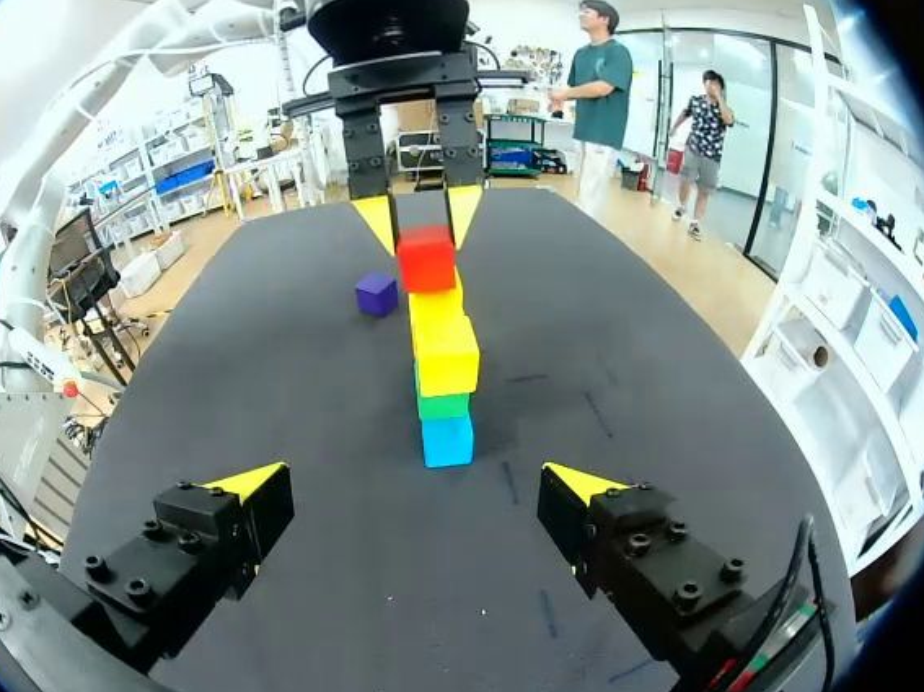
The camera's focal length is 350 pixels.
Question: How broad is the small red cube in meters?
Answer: It's about 0.031 meters across.

